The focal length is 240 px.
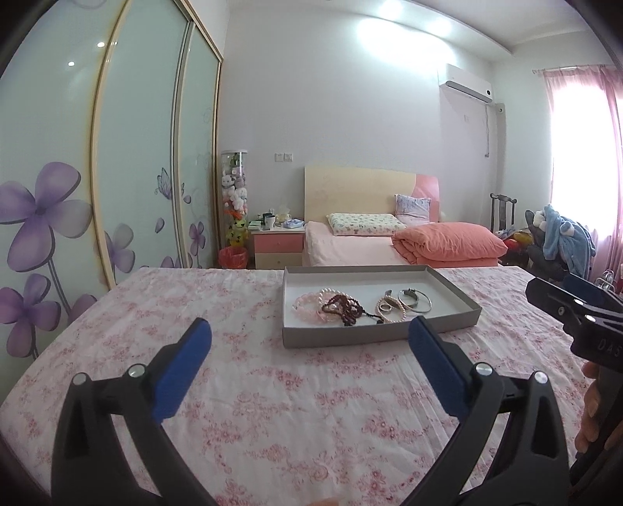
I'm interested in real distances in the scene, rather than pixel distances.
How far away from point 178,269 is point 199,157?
1.588 meters

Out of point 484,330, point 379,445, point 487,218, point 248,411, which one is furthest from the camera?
point 487,218

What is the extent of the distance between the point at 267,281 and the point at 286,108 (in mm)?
2157

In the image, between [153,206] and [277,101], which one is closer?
[153,206]

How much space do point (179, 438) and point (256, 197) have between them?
2.318m

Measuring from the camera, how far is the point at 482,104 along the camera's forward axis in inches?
82.34

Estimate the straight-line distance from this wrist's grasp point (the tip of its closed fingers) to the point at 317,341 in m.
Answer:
0.188

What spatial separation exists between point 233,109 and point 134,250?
69.47 inches

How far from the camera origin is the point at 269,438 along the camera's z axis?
17.3cm

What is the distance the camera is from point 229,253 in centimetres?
209.5

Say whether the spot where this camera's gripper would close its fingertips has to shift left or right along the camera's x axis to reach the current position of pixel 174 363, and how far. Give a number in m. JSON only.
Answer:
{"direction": "left", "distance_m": 0.049}

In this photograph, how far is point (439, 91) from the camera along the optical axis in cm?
204.4

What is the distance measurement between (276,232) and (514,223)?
2.813 meters

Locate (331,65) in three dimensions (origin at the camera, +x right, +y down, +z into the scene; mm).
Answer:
(220, -1962, 1914)

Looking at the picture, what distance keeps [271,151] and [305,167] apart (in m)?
0.382

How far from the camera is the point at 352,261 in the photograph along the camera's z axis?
1450mm

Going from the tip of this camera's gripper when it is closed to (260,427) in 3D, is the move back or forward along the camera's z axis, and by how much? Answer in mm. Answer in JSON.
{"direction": "forward", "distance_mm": 52}

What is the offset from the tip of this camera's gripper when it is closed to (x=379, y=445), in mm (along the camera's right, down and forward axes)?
(65, 143, 32)

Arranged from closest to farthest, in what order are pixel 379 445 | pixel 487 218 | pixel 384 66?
1. pixel 379 445
2. pixel 384 66
3. pixel 487 218

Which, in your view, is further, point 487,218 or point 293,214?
point 487,218

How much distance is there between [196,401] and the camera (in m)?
0.201

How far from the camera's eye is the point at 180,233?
147.0cm

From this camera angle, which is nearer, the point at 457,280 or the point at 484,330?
the point at 484,330

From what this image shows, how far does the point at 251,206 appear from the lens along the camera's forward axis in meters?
2.331

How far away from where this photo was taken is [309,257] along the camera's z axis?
1688mm

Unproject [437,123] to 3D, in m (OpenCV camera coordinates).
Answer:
(1.467, -1.504, 2.181)

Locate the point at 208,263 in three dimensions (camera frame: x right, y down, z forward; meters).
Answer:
(-0.931, 0.083, 2.043)
